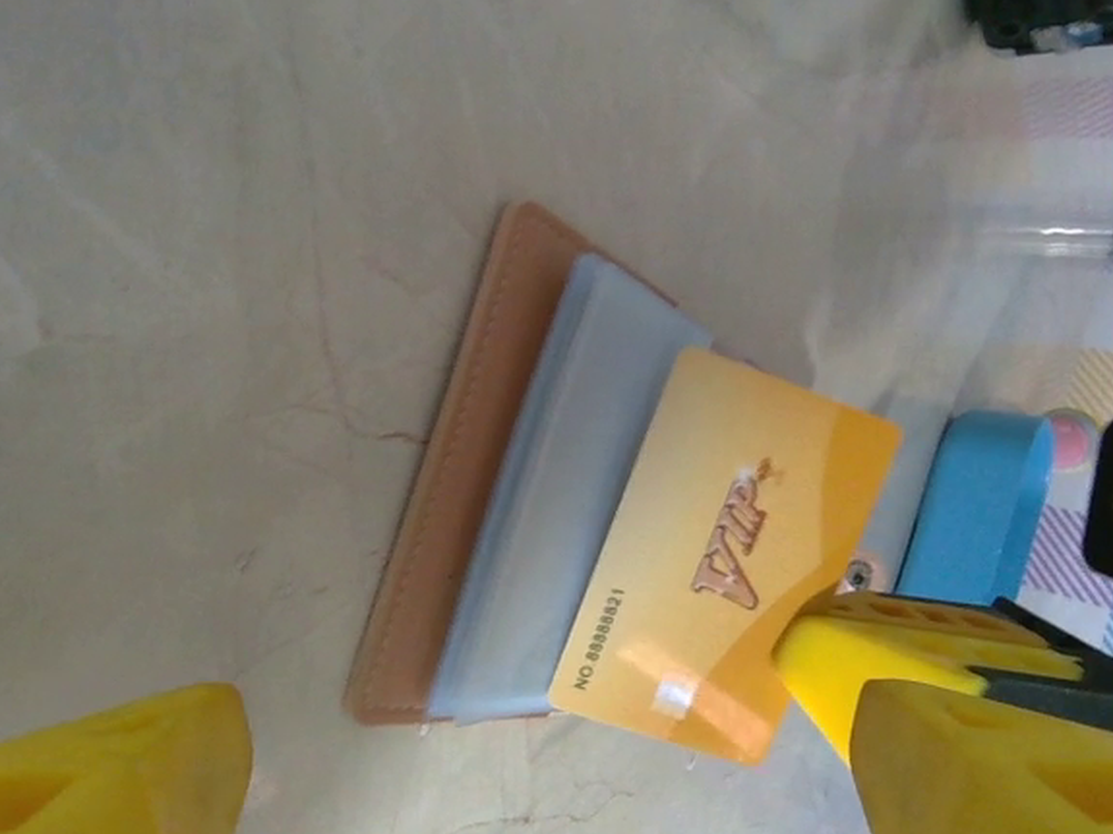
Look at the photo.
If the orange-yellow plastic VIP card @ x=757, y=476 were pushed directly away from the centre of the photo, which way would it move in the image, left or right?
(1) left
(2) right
(2) right
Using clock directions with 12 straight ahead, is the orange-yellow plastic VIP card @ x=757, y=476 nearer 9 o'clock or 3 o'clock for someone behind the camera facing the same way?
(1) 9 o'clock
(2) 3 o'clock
(2) 3 o'clock
